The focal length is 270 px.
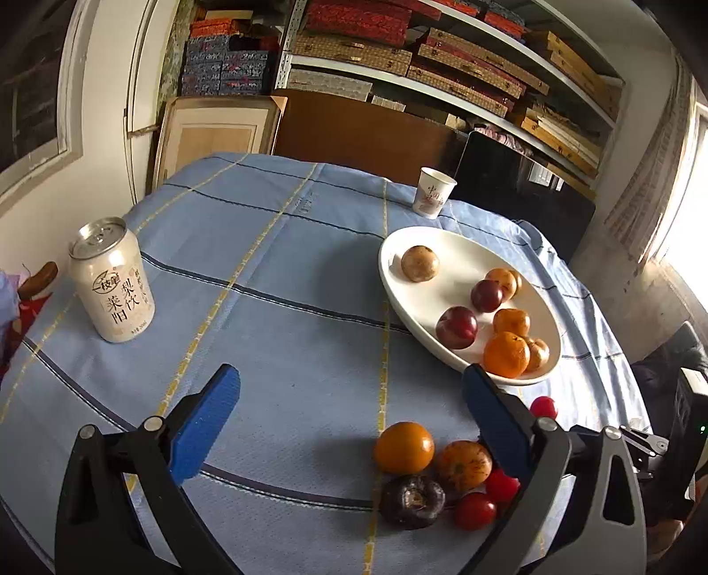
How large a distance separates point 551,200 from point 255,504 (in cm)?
166.5

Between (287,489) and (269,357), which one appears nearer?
(287,489)

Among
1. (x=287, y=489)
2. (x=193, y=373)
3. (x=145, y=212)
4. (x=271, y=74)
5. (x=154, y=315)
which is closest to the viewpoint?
(x=287, y=489)

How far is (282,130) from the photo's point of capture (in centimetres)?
109.9

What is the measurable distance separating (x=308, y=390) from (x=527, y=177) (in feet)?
4.76

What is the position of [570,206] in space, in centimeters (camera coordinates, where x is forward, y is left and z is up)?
(113.0, -127.2, 48.9)

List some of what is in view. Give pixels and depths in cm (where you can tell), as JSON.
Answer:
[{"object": "white plate", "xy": [398, 292]}, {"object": "drink can", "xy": [113, 281]}, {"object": "paper cup", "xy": [432, 193], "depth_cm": 46.2}]

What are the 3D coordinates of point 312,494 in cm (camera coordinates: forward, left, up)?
(13.8, 2.4, -13.0)

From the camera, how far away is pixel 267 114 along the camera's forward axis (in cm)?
101.3

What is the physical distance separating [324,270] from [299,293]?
0.05 meters

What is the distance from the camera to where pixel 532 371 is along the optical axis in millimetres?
228

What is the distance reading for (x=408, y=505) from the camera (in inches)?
5.01

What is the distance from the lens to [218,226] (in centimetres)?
31.7

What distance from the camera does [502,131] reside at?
1.10 meters

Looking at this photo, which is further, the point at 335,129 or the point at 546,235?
the point at 546,235

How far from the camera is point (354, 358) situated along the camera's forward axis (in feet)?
0.75

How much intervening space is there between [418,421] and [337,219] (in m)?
0.30

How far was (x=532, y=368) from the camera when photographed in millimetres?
228
